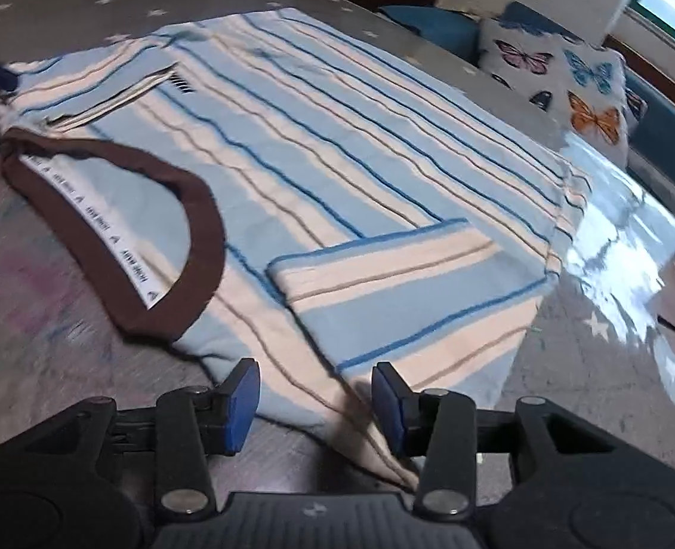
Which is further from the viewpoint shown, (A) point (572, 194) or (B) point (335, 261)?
(A) point (572, 194)

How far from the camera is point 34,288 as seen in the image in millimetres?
160

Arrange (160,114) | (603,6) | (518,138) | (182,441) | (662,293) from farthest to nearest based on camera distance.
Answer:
(603,6) → (518,138) → (662,293) → (160,114) → (182,441)

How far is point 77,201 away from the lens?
199 mm

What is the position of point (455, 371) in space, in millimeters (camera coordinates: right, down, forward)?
(53, 44, 193)

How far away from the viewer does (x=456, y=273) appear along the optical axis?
237mm

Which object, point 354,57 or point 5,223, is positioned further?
point 354,57

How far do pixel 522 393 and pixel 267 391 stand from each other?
128 mm

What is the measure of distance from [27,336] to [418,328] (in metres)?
0.171

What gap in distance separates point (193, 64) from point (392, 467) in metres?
0.338

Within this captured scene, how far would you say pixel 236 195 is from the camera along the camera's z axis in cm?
23.5

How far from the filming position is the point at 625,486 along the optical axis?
5.3 centimetres

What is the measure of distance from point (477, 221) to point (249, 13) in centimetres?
35.6

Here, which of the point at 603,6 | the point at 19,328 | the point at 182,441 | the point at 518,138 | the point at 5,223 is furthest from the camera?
the point at 603,6

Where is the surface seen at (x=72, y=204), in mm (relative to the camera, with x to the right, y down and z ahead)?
(-136, -36, 197)

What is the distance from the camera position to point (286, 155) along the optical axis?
0.905 ft

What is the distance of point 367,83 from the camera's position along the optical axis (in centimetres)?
40.5

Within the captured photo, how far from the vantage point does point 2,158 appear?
20.3 centimetres

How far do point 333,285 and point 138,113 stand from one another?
18.3 centimetres

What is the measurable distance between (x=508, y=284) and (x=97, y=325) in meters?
0.212

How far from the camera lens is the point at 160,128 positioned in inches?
10.16

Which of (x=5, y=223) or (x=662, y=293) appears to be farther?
(x=662, y=293)

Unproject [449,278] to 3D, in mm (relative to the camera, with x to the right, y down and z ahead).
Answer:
(60, 2, 232)
